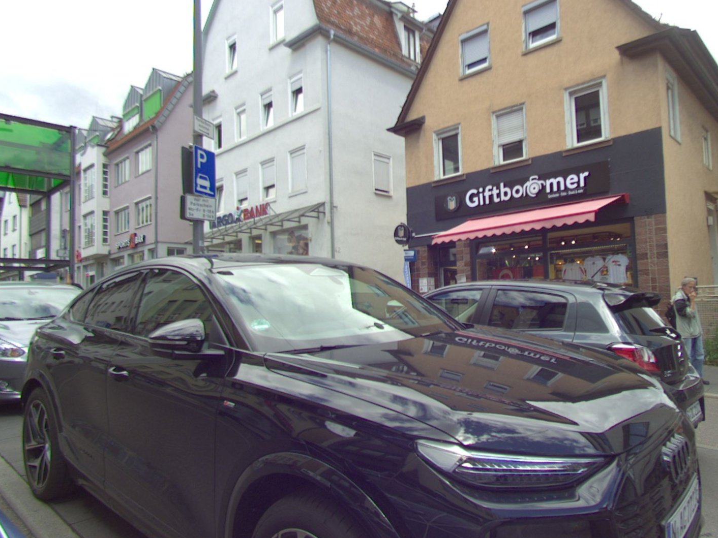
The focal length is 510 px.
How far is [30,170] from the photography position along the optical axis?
532 inches

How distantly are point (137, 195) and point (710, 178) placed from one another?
94.5 ft

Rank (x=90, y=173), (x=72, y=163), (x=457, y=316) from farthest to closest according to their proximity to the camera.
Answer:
(x=90, y=173) → (x=72, y=163) → (x=457, y=316)

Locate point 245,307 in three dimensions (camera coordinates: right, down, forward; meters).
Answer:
(-0.99, 0.33, 4.59)

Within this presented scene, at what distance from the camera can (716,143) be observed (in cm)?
1466

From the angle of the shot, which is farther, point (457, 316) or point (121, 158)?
point (121, 158)

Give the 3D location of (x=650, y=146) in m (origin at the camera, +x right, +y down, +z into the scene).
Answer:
(6.31, -2.59, 10.54)

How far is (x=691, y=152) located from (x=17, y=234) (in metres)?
57.6

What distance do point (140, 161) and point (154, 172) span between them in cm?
244

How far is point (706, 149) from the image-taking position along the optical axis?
13.9 metres

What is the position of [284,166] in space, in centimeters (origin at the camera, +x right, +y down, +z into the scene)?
(-290, -390, 2028)

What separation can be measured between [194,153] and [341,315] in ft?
12.5

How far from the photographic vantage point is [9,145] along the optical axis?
15.4m

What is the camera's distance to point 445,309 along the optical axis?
10.7ft

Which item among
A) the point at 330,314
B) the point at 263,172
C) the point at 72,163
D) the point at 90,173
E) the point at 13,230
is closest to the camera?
the point at 330,314

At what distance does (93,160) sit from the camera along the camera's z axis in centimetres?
3431

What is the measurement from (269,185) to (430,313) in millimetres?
18622

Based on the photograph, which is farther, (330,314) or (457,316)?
(330,314)

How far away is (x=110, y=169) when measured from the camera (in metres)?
34.4

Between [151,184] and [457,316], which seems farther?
[151,184]

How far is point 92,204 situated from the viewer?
34215 millimetres

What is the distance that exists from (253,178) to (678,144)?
15745 mm

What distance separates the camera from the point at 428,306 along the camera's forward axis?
324 cm
